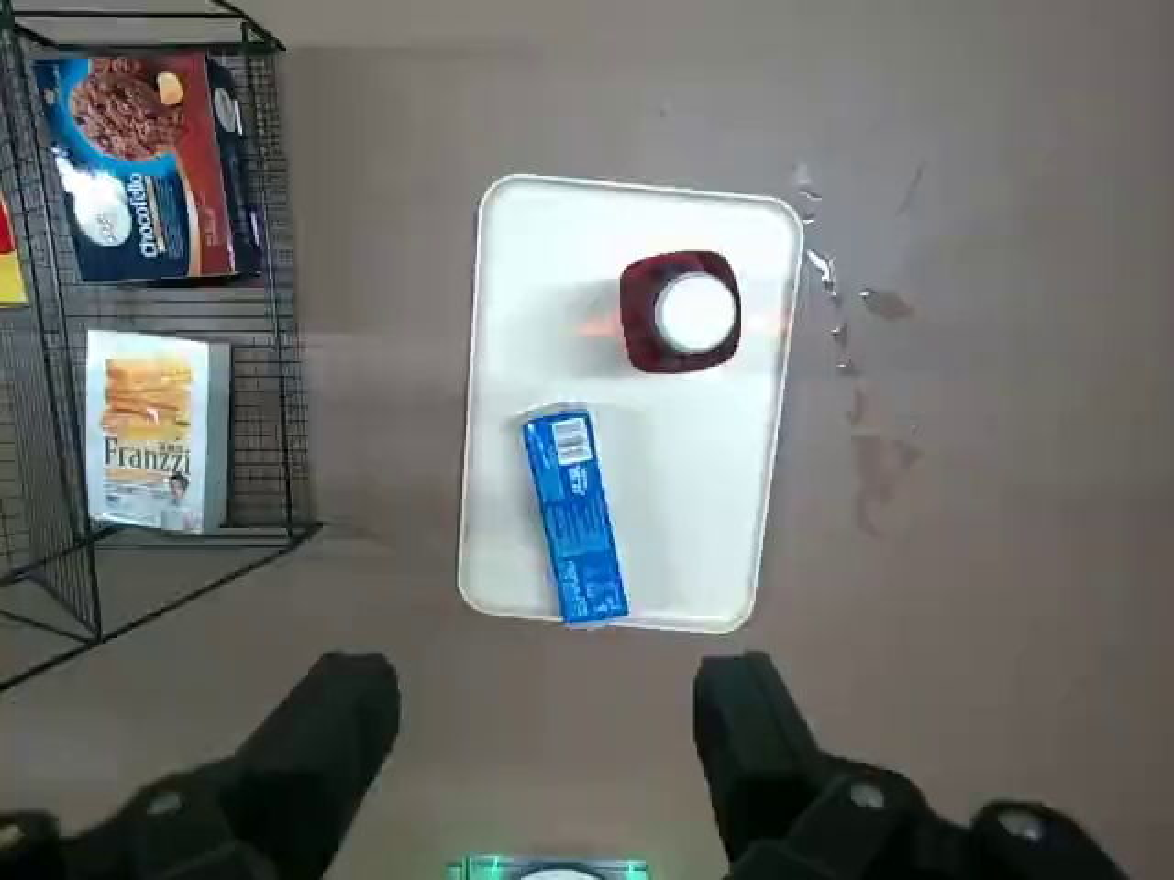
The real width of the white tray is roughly 27 centimetres.
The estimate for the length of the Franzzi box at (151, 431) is 16 centimetres.
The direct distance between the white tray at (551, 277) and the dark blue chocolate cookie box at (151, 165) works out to 30 centimetres.
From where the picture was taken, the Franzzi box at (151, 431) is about 56 centimetres away.
